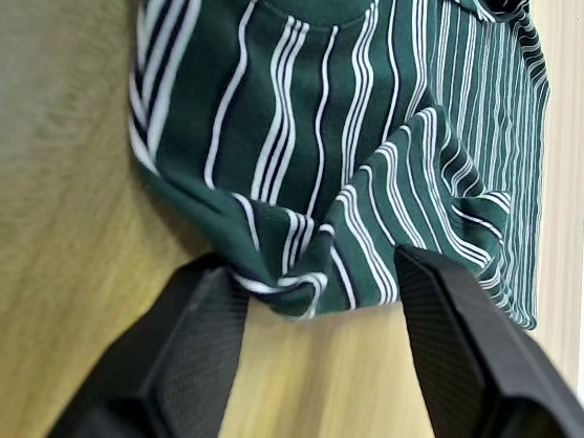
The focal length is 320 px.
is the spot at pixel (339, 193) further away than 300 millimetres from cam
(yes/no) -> No.
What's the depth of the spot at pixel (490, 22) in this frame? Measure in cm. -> 25.2 centimetres.
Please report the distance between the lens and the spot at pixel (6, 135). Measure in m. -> 0.073 metres.
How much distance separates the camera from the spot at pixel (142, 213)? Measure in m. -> 0.087 metres.
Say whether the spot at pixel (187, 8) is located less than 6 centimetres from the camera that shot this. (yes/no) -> No.
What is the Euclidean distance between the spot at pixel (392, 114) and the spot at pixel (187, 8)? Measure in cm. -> 9.9 centimetres.
